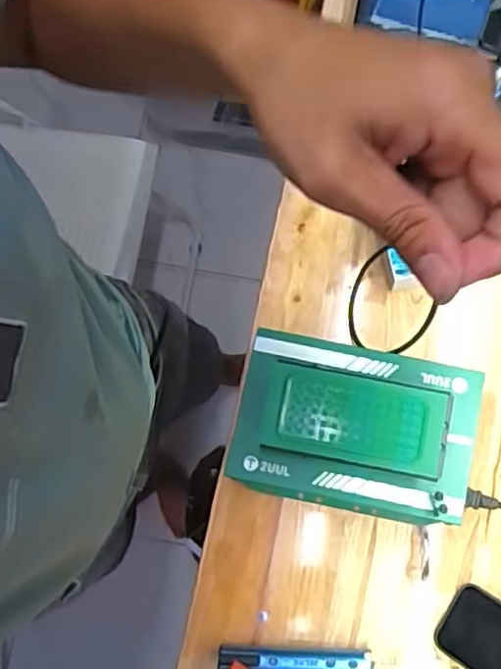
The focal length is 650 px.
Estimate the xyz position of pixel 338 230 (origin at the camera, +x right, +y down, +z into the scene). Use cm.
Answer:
(10.3, -12.0, 74.8)

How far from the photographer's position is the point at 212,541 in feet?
2.254

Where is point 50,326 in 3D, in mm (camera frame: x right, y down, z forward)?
(-92, -4, 314)

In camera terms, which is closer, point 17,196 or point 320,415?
point 17,196

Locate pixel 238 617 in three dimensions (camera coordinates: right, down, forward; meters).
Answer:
(-0.011, 0.289, 0.664)

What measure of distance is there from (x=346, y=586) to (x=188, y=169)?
1.041m

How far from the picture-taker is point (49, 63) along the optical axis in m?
0.396

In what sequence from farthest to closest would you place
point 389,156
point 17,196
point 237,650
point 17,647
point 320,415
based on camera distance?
1. point 17,647
2. point 237,650
3. point 320,415
4. point 17,196
5. point 389,156

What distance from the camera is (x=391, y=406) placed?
57.3 cm

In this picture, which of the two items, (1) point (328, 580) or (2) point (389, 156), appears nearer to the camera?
(2) point (389, 156)

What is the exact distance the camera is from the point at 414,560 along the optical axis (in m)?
0.665

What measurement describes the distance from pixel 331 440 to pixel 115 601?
0.959 metres

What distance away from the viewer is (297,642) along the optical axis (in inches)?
25.94

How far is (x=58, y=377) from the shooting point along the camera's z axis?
1.082ft

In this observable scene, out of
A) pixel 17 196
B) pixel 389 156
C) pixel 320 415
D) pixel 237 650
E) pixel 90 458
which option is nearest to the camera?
pixel 389 156

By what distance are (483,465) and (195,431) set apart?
819 mm

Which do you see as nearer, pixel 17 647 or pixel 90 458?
pixel 90 458

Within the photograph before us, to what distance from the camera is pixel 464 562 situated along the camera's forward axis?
662 mm

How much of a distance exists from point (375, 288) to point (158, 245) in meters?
0.820

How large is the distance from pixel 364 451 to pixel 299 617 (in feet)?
0.722

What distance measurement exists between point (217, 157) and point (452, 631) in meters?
1.114

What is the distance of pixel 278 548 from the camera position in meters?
0.687

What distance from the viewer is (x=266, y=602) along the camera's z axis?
66.8 cm
